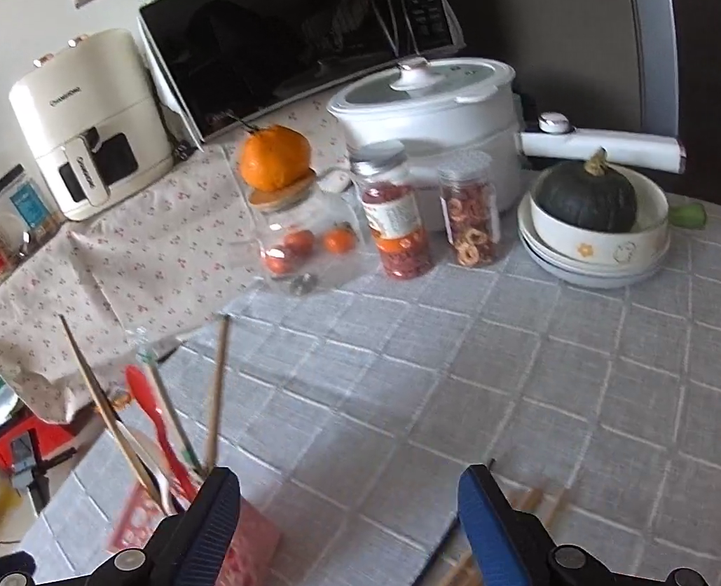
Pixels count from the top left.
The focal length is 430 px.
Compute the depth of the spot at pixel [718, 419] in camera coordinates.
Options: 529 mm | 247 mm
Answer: 247 mm
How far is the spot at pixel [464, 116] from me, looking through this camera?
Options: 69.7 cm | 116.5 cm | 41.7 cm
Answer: 41.7 cm
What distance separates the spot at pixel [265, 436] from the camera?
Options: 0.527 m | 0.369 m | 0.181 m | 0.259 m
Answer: 0.369 m
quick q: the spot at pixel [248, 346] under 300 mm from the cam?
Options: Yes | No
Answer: No
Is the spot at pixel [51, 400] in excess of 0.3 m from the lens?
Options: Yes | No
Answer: Yes
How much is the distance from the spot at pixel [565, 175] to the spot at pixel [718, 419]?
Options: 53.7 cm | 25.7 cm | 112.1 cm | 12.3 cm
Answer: 25.7 cm
